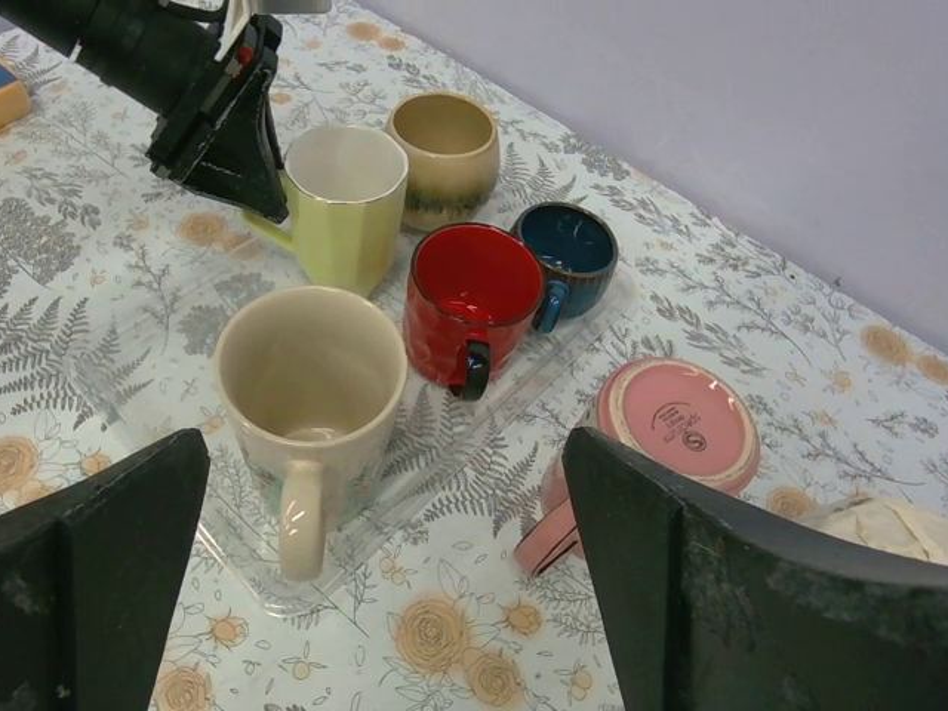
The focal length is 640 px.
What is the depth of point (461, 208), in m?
0.507
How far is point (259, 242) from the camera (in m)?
0.535
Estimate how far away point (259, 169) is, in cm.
41.1
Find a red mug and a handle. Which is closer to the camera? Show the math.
Red mug: at (476, 274), depth ~ 47.0 cm
Handle: at (301, 526), depth ~ 28.1 cm
Comparison: 28.1 < 47.0
Closer: handle
